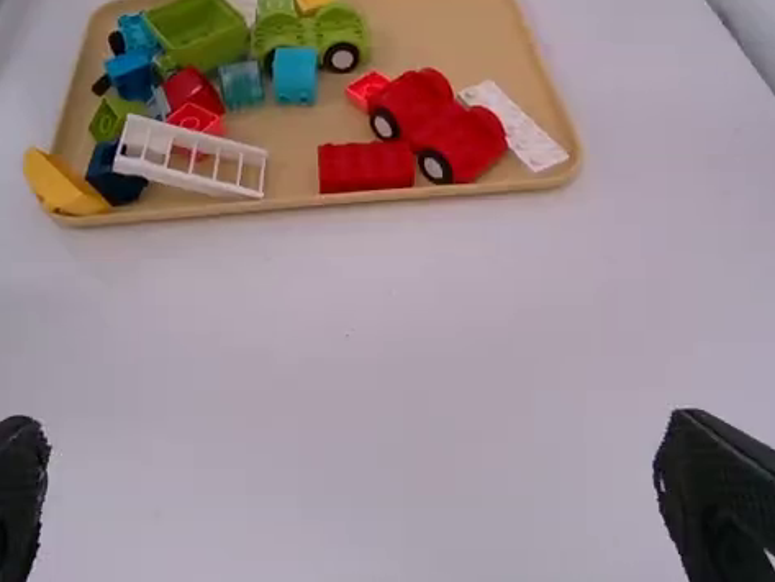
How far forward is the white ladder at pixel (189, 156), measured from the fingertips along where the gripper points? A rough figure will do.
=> It's 34 cm.
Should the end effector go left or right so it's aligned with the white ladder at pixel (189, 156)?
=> I'm going with left.
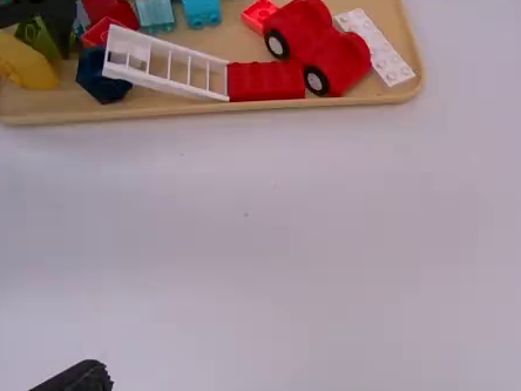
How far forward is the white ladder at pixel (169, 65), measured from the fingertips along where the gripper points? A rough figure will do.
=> It's 33 cm.
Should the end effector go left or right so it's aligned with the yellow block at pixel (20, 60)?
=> I'm going with left.
